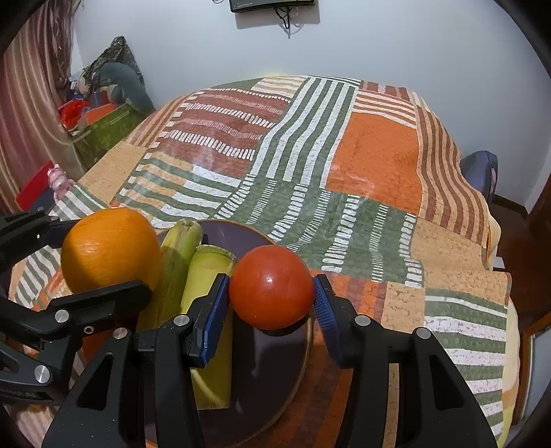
Based on the photo, is the red tomato near column 272, row 289 narrow enough to grip with fingers that open to 7 centimetres? Return a boolean.

True

Hey, the place where the red tomato near column 272, row 289 is: how would the dark round plate near column 268, row 366 have to move to get there, in the camera's left/right, up/down and forward/back? No need to be exact.

Right 0 centimetres, up 5 centimetres, back 0 centimetres.

